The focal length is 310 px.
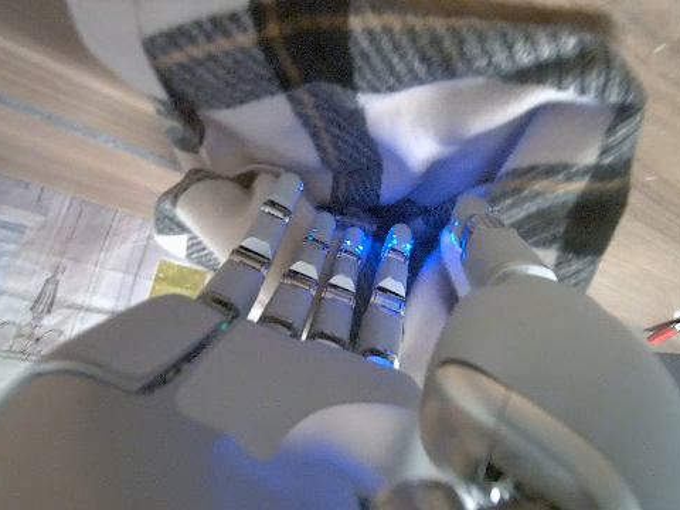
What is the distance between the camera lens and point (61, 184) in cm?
44.5

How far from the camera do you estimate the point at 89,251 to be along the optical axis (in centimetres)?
49.8

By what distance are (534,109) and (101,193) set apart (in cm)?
51.0

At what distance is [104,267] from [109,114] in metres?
0.336

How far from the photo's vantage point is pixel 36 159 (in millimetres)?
373

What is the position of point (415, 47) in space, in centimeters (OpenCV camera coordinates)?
(2.8, -7.1, 11.8)

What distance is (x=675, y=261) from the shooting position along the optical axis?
0.852ft

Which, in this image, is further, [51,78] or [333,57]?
[51,78]

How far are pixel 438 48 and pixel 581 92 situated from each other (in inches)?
2.20

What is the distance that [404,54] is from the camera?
0.394ft

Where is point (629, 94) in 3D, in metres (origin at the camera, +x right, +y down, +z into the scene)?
(0.110, -0.056, 0.116)

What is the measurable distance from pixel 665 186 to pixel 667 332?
0.443 m

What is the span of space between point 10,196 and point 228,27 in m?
0.542

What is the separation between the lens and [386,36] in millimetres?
117

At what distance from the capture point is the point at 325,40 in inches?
4.82

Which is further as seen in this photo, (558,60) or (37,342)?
(37,342)

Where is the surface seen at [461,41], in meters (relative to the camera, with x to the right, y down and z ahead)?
(0.044, -0.071, 0.114)

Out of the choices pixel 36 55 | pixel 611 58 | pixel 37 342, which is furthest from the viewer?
pixel 37 342

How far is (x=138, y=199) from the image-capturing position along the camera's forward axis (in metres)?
0.431

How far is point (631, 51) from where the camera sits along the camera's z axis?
0.114 m

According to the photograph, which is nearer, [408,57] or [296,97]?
[408,57]

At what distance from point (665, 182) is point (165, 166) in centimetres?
38.1

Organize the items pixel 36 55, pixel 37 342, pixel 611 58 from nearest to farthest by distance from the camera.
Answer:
pixel 611 58 < pixel 36 55 < pixel 37 342
